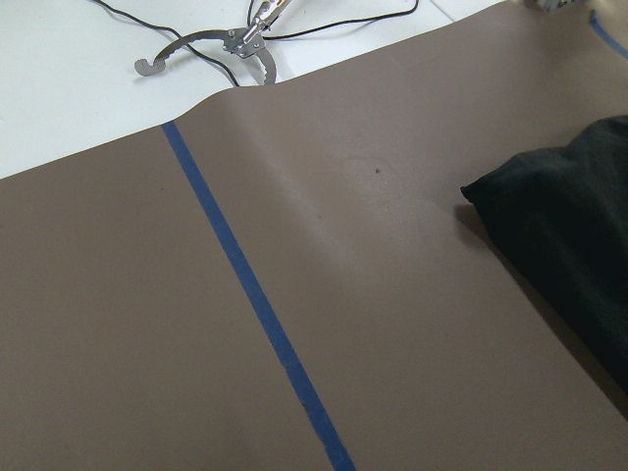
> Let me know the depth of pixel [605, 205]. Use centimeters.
Approx. 32.2 cm
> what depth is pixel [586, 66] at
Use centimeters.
Approx. 40.1 cm
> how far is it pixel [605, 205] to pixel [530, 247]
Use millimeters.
Approx. 75 mm
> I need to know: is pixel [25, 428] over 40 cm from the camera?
No
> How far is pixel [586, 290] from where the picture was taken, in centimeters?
Approx. 28.4 cm
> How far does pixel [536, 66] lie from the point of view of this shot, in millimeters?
Approx. 399 mm
